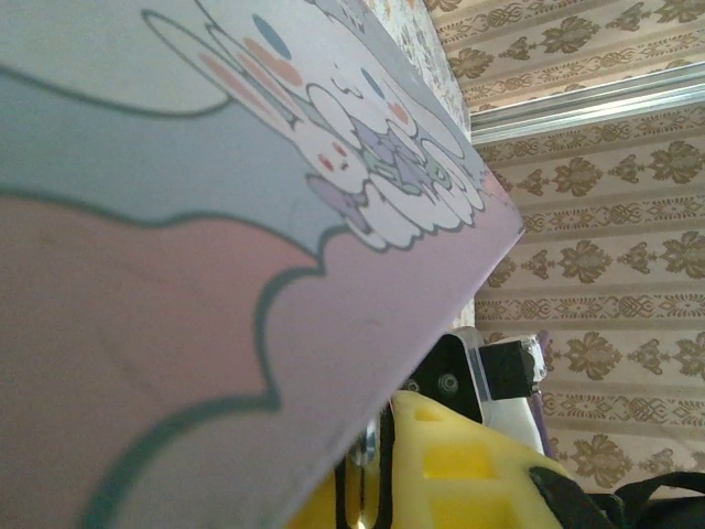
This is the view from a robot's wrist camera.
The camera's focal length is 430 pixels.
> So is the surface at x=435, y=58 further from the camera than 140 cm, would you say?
no
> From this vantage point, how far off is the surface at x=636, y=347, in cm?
59.0
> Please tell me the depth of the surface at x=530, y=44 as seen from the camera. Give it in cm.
59.9
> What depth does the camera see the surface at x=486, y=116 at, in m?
0.749
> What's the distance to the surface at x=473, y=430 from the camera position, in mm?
75
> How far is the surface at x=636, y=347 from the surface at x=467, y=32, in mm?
494
